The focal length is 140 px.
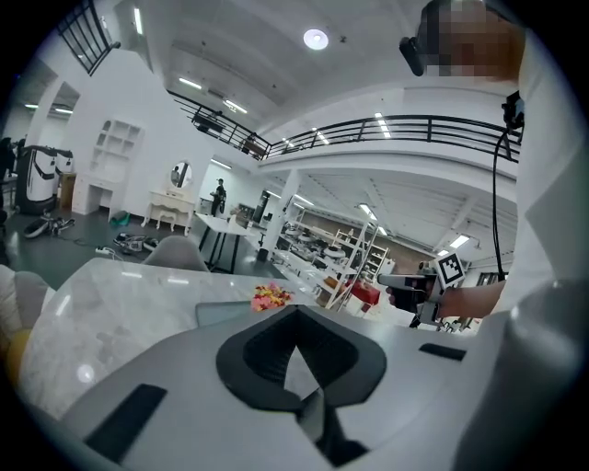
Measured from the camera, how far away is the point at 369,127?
2.224 metres

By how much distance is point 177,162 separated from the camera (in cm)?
226.0

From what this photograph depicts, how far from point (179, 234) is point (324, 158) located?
11.146 feet

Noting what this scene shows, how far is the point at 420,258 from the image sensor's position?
15.194ft

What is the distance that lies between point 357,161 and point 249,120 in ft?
23.513

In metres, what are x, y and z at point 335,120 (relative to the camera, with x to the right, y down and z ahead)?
(1.326, -3.796, 3.643)

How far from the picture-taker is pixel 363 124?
221.9 cm

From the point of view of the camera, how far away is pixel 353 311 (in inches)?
116.18

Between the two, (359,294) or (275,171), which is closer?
(359,294)

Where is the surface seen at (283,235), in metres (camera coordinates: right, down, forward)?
(-0.243, -0.059, 3.157)

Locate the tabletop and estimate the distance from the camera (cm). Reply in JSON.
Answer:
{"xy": [236, 287], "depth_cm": 66.0}

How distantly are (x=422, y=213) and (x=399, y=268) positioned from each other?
3374mm

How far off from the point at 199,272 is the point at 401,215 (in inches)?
189.40

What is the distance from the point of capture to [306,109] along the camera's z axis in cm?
381.1

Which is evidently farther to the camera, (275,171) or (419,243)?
(419,243)

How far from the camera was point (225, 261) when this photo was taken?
2.416 m

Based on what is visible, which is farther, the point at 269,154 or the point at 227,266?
the point at 269,154

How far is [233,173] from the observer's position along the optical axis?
500.2cm
